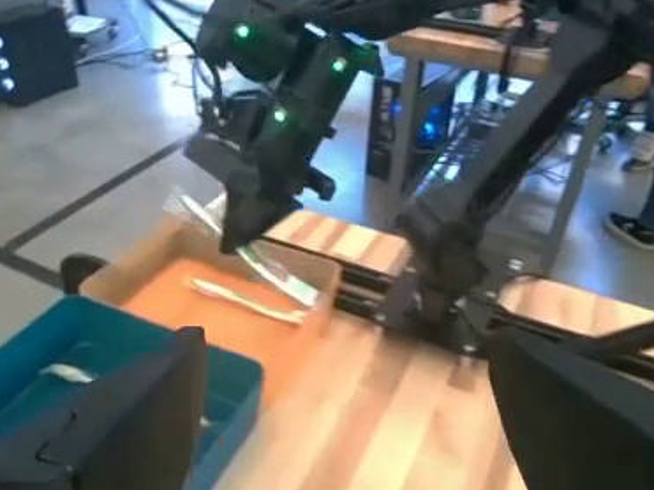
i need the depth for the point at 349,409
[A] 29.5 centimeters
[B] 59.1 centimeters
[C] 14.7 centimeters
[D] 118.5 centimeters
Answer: B
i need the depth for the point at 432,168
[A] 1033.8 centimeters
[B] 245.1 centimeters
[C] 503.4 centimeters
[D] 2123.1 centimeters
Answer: B
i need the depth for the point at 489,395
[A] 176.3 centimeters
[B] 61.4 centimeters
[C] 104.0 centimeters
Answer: B
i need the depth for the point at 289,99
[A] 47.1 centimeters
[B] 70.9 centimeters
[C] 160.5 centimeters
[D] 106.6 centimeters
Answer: A
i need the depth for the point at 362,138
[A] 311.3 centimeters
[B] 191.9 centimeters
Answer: A
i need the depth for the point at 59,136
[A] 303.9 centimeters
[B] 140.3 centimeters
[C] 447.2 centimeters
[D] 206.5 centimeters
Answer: A
